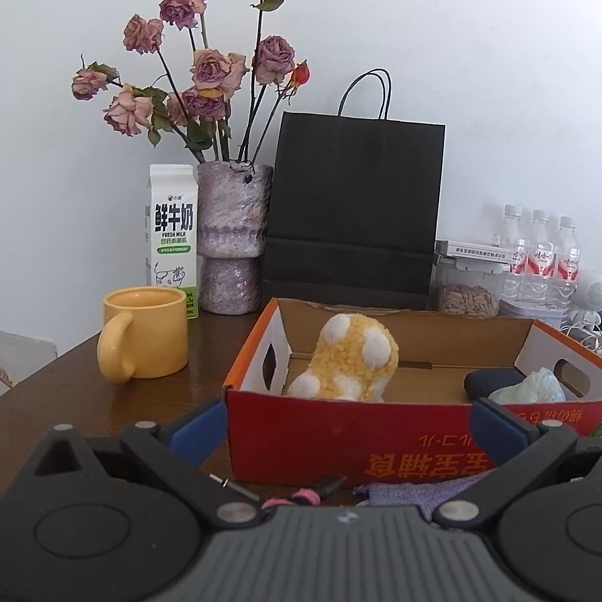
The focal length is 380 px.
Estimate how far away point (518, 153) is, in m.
0.637
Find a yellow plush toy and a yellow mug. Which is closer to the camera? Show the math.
Yellow plush toy: pixel (355, 359), depth ≈ 25.7 cm
Yellow mug: pixel (143, 338), depth ≈ 33.4 cm
Depths: 25.7 < 33.4
Closer: yellow plush toy
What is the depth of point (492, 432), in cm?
11.7
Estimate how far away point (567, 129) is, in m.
0.622
